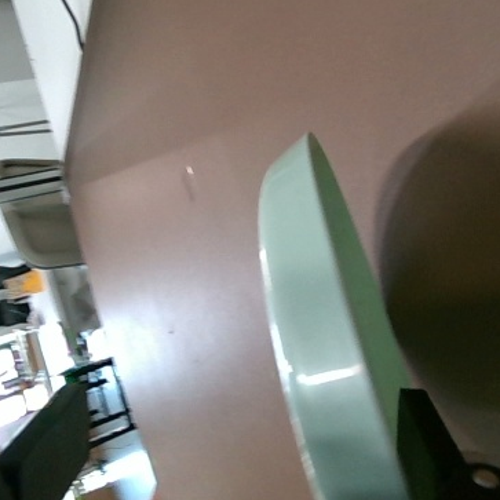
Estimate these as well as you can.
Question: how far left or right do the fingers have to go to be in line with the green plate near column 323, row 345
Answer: Estimate: 2.3 cm to the right.

